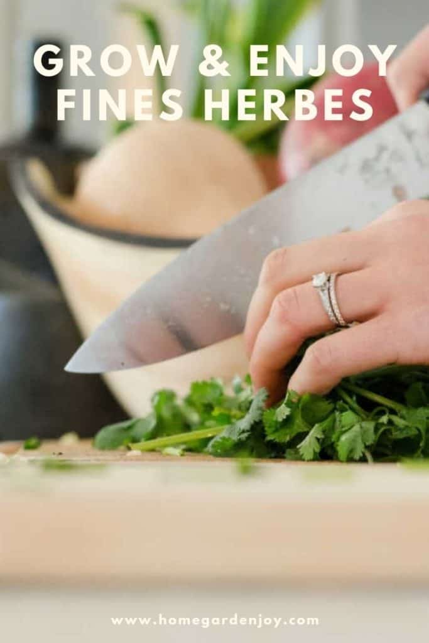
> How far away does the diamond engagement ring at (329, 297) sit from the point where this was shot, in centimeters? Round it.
51 centimeters
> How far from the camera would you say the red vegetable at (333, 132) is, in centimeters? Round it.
82 centimeters
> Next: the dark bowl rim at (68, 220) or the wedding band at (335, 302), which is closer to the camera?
the wedding band
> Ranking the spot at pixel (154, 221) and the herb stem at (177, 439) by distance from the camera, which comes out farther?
the spot at pixel (154, 221)
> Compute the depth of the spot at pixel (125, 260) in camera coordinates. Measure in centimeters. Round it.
74 centimeters
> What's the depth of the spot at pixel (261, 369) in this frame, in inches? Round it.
21 inches
